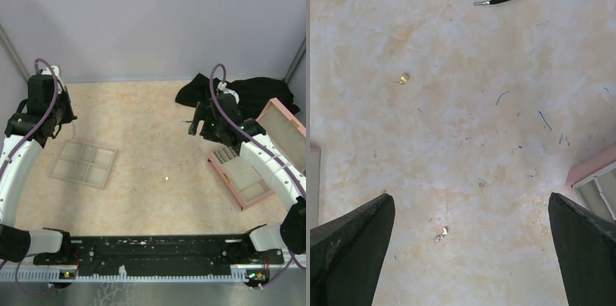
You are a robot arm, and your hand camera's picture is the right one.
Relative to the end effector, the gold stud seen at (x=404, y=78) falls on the left.
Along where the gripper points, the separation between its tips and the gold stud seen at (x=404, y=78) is nine inches.
